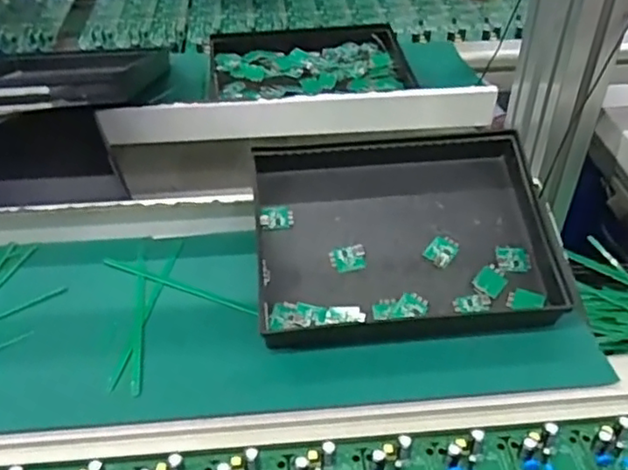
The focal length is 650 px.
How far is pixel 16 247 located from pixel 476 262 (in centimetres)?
39.0

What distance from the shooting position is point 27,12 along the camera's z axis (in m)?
0.973

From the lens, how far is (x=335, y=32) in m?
0.834

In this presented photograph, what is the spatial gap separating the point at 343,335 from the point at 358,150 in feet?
0.554

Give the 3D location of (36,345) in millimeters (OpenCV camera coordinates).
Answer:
(-206, 82, 480)

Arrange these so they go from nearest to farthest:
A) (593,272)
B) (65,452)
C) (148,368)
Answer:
(65,452) → (148,368) → (593,272)

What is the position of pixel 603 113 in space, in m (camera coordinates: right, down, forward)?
(0.419, -0.176, 0.937)

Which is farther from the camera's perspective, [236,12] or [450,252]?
[236,12]

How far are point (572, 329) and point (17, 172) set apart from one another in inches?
20.77

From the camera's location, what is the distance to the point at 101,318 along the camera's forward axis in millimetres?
498

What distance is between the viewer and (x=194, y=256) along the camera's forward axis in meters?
0.554

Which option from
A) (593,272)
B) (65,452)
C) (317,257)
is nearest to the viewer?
(65,452)

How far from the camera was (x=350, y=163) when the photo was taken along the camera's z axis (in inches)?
22.16

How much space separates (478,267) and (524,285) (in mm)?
37

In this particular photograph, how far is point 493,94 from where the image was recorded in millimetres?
695

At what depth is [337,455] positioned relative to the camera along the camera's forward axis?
0.423m

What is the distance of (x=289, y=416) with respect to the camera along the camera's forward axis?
1.454 ft

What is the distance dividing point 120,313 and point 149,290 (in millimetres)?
32

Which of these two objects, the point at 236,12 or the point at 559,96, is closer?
the point at 559,96

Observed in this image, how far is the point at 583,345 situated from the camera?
0.465m

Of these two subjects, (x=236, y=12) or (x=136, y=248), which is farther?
(x=236, y=12)

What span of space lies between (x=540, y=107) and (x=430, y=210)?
146 millimetres

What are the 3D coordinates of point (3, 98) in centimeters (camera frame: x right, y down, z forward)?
(-25.6, -11.3, 53.4)
